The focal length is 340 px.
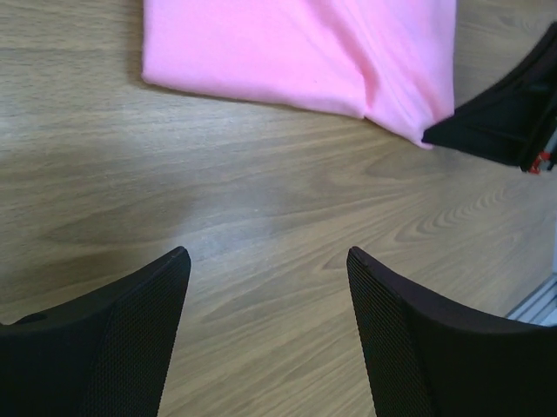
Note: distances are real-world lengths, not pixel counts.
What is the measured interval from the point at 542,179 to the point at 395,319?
23.46 inches

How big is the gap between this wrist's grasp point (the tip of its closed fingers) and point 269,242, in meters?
0.08

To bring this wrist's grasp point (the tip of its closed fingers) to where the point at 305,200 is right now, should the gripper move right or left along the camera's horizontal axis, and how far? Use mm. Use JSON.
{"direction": "right", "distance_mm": 23}

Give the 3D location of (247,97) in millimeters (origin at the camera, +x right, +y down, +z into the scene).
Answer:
(-19, -67, 199)

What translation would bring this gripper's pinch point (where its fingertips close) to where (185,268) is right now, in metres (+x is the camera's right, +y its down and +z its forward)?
(-0.035, 0.005, -0.001)

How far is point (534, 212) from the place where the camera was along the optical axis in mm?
532

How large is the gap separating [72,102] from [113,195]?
1.75 inches

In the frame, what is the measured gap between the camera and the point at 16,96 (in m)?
0.14

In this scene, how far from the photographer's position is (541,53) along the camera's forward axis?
0.812ft

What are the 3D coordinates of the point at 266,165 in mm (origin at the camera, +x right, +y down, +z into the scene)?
(-9, -30, 217)

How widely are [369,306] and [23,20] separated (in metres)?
0.18

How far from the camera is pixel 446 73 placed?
29.3 centimetres

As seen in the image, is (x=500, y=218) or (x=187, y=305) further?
(x=500, y=218)

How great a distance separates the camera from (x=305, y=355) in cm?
25.8

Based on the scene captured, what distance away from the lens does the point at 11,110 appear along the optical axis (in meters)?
0.14

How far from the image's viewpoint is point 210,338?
0.677ft

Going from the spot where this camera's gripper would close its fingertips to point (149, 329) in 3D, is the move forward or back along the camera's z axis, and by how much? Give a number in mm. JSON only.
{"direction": "back", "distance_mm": 42}

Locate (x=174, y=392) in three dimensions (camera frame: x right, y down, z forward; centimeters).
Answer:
(-6.2, 10.4, 19.6)

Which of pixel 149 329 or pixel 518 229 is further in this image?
pixel 518 229

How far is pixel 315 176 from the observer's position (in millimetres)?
243

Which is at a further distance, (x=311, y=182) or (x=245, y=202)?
(x=311, y=182)

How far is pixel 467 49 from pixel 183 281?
1.221 ft

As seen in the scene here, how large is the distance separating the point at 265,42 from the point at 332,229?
13.8 centimetres

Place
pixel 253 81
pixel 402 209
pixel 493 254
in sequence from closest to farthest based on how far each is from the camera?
pixel 253 81 < pixel 402 209 < pixel 493 254

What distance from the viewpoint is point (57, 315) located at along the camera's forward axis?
0.250ft

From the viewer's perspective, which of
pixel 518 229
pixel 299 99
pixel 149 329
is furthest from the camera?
pixel 518 229

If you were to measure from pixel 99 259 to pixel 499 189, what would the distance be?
1.537 ft
